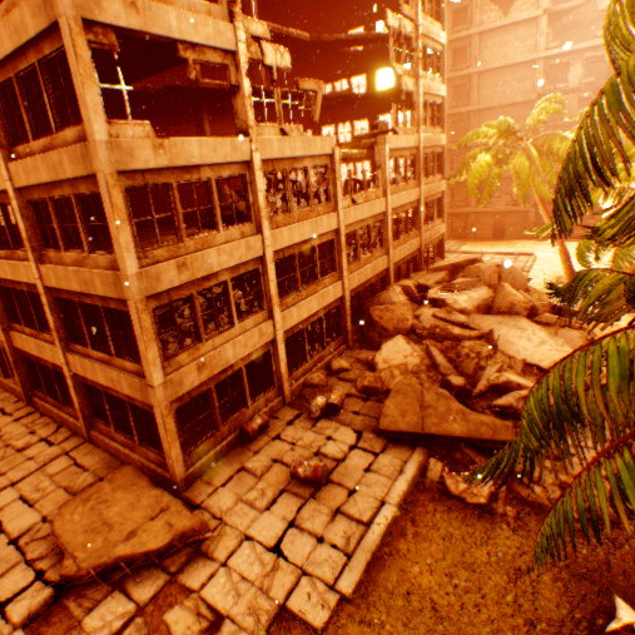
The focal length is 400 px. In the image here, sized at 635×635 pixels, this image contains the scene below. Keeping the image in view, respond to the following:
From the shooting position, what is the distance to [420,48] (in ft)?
72.2

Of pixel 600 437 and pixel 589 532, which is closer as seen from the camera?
pixel 600 437

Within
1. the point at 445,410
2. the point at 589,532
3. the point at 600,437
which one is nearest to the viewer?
the point at 600,437

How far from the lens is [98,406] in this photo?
14027 mm

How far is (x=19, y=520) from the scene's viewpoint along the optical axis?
10706 millimetres

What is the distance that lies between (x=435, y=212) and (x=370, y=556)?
2347 cm

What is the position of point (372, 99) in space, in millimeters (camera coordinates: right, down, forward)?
(3455, -13949, 25200)

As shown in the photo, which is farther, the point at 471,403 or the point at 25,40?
the point at 471,403

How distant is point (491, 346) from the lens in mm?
16631

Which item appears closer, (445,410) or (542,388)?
(542,388)

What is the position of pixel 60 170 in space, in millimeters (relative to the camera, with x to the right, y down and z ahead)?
(-6348, -3623, 9224)

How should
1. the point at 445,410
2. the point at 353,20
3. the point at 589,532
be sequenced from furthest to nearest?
the point at 353,20, the point at 445,410, the point at 589,532

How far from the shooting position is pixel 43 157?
946 centimetres

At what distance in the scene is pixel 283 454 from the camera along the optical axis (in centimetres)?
1269

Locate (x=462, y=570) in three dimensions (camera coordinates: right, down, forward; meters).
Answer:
(3.04, 5.35, 9.12)

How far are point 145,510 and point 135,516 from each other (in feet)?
0.87

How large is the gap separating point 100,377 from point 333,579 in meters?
8.42

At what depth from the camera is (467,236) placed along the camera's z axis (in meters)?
41.8

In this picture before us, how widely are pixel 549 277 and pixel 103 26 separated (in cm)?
2767

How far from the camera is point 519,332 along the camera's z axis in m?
18.2

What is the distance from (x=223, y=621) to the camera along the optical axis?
27.0 ft

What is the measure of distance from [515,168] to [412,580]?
21742mm

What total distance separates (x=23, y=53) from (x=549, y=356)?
19.8m
